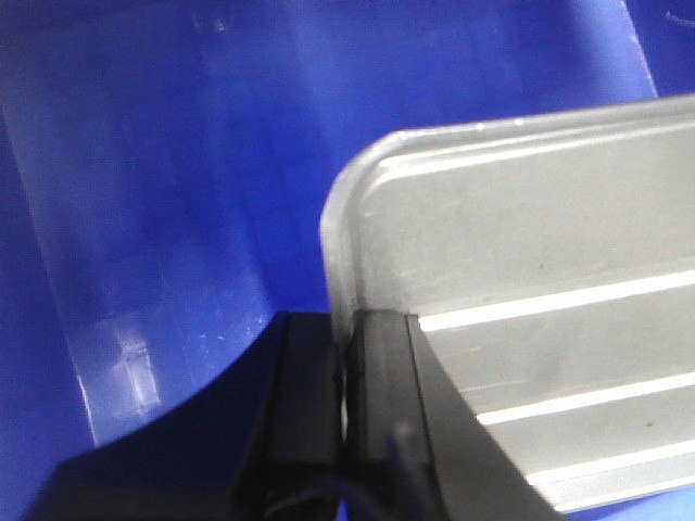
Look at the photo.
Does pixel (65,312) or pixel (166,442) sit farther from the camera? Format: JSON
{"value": "pixel (65,312)"}
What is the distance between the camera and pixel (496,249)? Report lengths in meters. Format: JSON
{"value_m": 0.129}
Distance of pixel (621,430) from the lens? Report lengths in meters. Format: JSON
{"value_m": 0.148}
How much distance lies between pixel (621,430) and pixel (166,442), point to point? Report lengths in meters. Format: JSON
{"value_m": 0.131}
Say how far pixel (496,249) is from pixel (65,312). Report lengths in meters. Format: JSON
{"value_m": 0.265}
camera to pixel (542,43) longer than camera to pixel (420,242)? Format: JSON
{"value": true}
